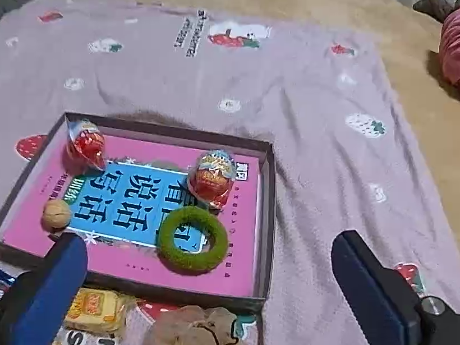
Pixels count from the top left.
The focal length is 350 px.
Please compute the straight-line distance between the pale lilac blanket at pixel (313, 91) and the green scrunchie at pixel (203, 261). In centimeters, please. Approximately 39.7 centimeters
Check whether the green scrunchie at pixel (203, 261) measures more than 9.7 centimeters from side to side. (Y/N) N
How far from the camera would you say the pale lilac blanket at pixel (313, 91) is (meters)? Approximately 0.608 meters
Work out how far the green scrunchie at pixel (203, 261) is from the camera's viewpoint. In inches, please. Approximately 13.1 inches
